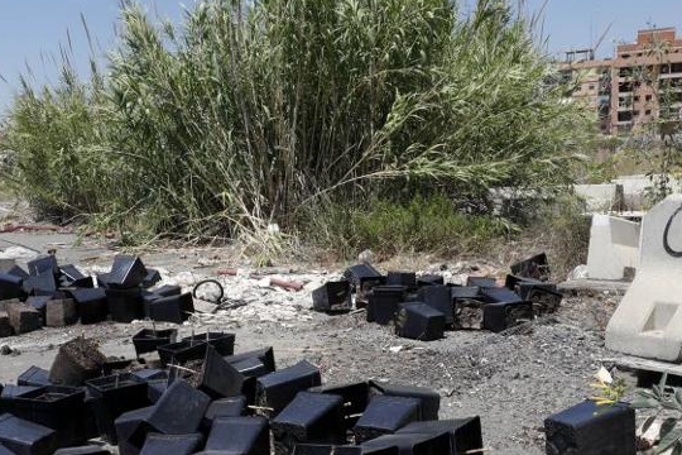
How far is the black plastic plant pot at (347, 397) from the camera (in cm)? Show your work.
Endpoints: (315, 392), (372, 382)
Real size ≈ 35.1 cm
Size in pixels = √((372 − 315)² + (392 − 382)²) = 58 px
Focal length ≈ 930 px
Depth = focal length × real size ÷ size in pixels = 930 × 35.1 ÷ 58 = 562.8 cm
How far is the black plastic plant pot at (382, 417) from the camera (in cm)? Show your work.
Endpoints: (351, 428), (419, 408)
Real size ≈ 39.0 cm
Size in pixels = √((419 − 351)² + (428 − 408)²) = 71 px
Depth = focal length × real size ÷ size in pixels = 930 × 39.0 ÷ 71 = 510.8 cm
